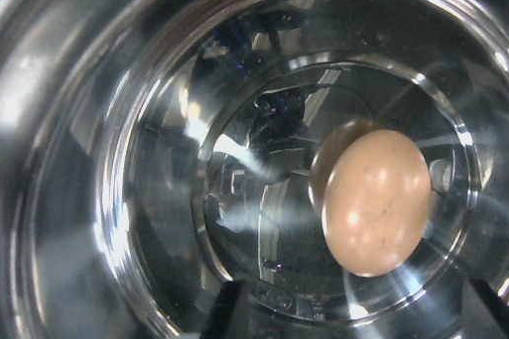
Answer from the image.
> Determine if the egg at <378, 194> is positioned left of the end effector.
No.
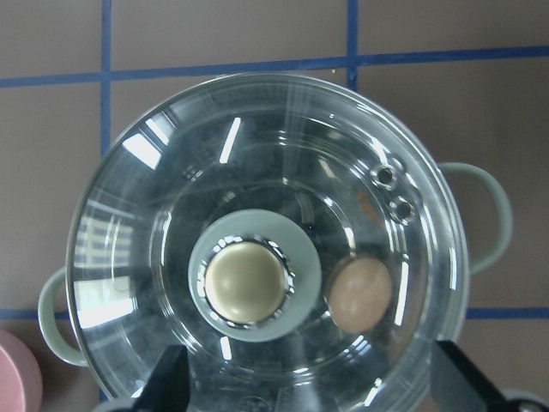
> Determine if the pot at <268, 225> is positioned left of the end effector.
Yes.
